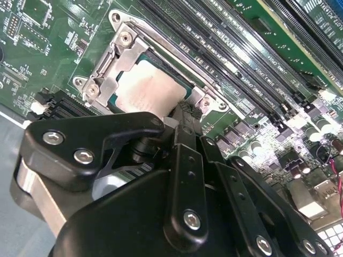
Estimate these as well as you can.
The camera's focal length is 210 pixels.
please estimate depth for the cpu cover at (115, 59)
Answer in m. Looks like 0.142 metres.
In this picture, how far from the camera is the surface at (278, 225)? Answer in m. Somewhere near 0.090 metres.
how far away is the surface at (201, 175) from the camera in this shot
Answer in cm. It's roughly 8.5 centimetres from the lens.
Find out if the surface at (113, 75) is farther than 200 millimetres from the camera no
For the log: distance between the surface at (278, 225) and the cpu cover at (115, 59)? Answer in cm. They're about 13.1 centimetres apart.
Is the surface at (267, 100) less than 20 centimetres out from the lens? yes
